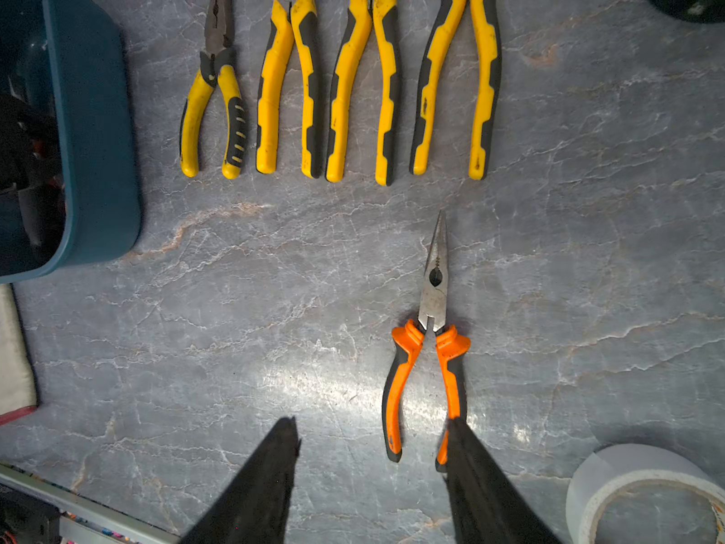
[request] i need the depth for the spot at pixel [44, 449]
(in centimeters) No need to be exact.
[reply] 35 centimeters
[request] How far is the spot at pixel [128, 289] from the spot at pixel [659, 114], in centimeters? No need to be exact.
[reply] 44 centimeters
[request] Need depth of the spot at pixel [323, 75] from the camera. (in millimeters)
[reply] 235 millimeters
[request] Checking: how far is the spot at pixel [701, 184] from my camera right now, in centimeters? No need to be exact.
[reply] 18 centimeters
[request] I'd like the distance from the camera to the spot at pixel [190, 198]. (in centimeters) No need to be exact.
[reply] 28 centimeters
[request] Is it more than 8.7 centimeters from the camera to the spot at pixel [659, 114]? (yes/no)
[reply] Yes
